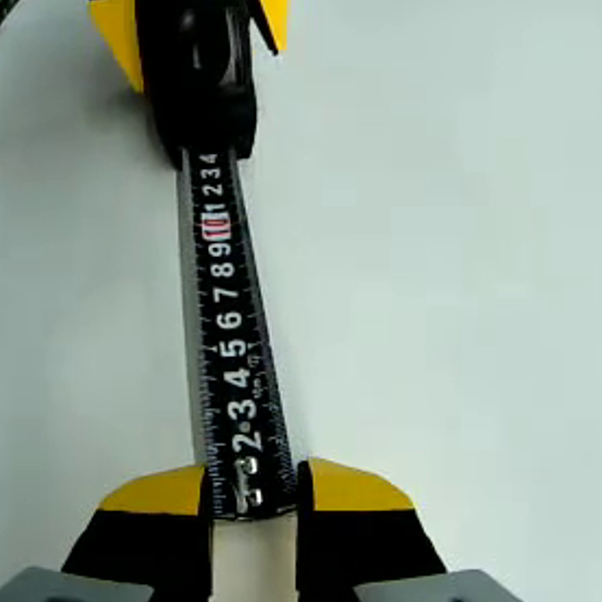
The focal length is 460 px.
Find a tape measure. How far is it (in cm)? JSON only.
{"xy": [248, 466], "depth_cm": 11.3}
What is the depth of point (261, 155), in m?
0.208
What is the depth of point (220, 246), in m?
0.165
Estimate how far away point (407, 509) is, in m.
0.077
